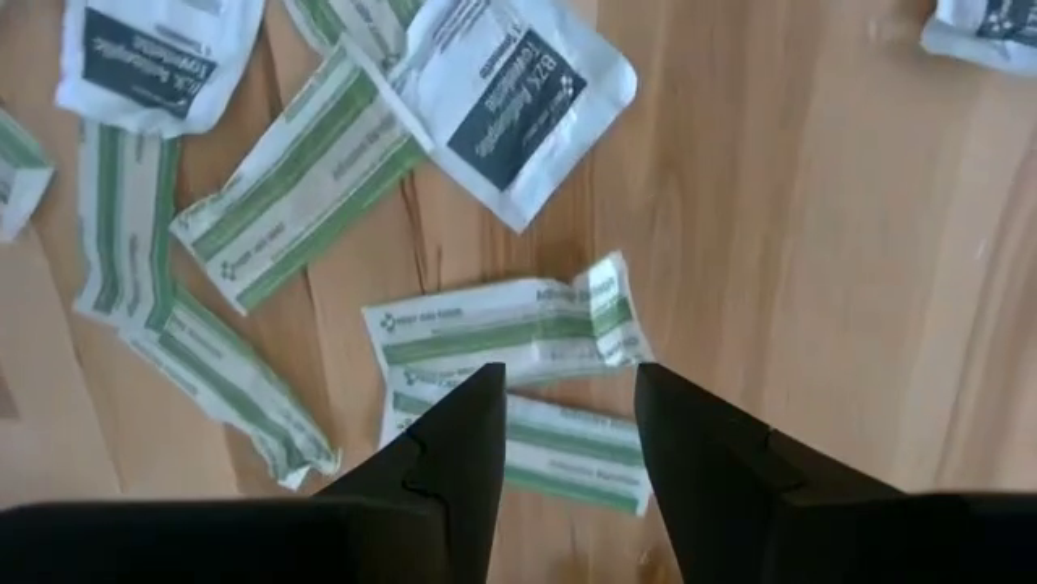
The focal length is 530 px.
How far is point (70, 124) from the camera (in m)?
0.155
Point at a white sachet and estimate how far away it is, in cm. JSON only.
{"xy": [156, 54], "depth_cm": 14.4}
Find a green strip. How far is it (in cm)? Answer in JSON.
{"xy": [397, 164], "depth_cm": 14.5}
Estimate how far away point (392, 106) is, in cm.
14.0
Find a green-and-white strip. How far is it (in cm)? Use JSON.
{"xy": [336, 151], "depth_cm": 14.6}
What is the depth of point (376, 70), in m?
0.138
